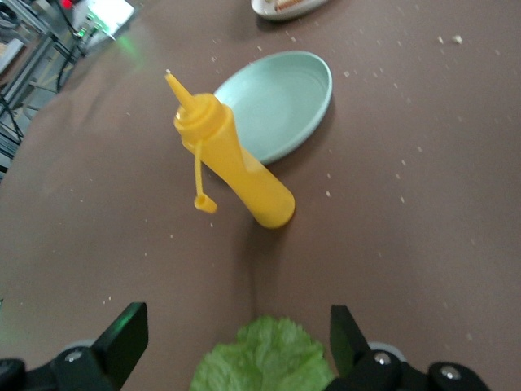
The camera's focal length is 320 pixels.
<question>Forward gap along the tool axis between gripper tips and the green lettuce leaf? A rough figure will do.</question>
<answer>80 mm</answer>
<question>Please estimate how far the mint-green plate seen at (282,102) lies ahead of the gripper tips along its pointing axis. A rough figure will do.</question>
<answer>280 mm</answer>
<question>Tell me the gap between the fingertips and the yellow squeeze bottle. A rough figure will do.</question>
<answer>133 mm</answer>
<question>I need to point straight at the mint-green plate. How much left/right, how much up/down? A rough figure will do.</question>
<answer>right by 40 mm, up by 156 mm</answer>
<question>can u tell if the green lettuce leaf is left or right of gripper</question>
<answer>right</answer>
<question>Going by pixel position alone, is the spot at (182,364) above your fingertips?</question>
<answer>no</answer>
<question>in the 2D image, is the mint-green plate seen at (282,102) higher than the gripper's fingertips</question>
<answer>yes</answer>
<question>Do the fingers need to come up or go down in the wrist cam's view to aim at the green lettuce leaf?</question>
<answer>down</answer>
